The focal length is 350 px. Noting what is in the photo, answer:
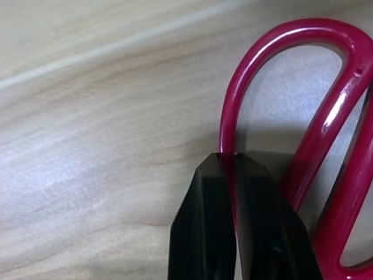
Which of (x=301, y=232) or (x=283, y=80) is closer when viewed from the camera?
(x=301, y=232)

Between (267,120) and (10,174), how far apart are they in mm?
117

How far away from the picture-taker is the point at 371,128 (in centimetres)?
11.4

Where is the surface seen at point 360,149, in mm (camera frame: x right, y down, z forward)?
(61, 3, 117)

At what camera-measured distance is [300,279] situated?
74 mm

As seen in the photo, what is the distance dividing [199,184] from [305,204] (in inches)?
1.99

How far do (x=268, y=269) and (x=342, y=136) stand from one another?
6.5 cm

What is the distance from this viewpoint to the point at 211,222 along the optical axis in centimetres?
9.2

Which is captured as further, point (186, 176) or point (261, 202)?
point (186, 176)

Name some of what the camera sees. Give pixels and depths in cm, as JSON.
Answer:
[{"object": "scissors", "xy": [335, 124], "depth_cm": 11.8}]

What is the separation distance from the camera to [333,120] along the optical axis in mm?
118

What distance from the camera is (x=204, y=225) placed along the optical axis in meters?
0.09

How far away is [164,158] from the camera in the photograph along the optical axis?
148mm

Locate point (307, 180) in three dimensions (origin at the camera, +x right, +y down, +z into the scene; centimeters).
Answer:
(4.4, 1.5, 12.3)

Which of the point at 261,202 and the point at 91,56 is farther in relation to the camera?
the point at 91,56

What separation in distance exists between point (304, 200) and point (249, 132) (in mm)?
36

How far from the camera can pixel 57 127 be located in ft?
0.51

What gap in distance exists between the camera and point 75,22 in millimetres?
147
